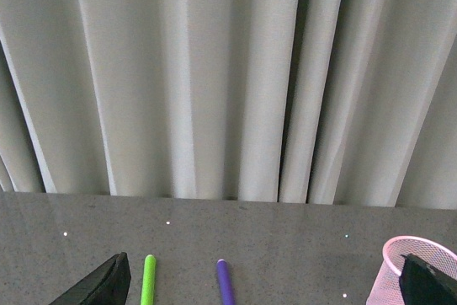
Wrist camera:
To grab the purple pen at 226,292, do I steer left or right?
left
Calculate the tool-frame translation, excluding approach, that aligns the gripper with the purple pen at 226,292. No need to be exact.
left 1 cm; down 26 cm
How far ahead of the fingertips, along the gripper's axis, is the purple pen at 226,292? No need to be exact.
24 cm
